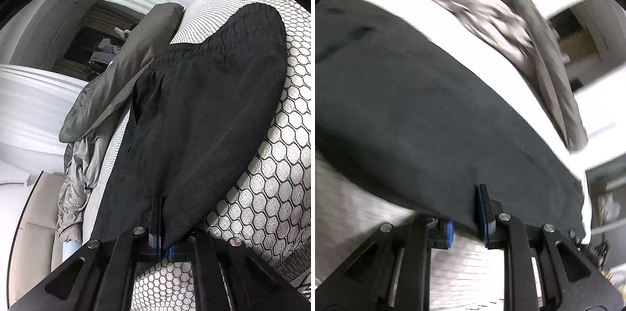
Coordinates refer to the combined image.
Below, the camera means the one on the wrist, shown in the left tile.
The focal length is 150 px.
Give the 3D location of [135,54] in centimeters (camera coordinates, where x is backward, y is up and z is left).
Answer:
(-44.1, 36.6, 7.5)

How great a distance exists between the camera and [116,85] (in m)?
0.515

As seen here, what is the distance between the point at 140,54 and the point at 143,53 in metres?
0.014

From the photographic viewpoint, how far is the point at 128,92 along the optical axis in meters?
0.558

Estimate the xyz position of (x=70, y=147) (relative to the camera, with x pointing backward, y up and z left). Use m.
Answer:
(-1.084, 0.072, 0.713)

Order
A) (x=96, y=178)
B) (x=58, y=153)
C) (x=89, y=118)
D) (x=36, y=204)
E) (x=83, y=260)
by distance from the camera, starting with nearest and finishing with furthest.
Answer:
(x=83, y=260), (x=89, y=118), (x=96, y=178), (x=36, y=204), (x=58, y=153)

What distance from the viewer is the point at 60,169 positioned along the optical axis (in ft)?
6.060

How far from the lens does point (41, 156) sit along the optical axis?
1.701 m

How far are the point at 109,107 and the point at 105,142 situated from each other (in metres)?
0.238

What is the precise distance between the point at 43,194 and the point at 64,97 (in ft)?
4.104

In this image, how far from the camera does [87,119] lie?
0.633m

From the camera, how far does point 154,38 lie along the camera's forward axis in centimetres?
41.6

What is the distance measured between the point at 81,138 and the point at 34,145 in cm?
156.9

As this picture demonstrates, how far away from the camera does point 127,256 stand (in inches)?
2.25

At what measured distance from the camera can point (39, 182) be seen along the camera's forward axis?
1.575 metres

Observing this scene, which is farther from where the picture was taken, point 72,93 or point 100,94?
point 72,93

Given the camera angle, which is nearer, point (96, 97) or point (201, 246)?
point (201, 246)
